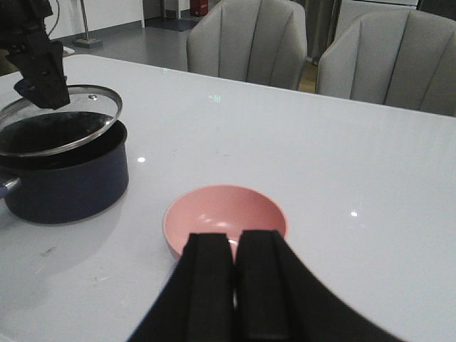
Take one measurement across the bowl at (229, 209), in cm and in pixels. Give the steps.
Physical span ≈ 13.4 cm
Edges: (163, 222), (285, 218)
Span in the image = √((285 − 163)² + (222 − 218)²) = 122 px
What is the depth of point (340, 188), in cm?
54.2
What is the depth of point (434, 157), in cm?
63.5
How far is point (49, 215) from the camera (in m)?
0.43
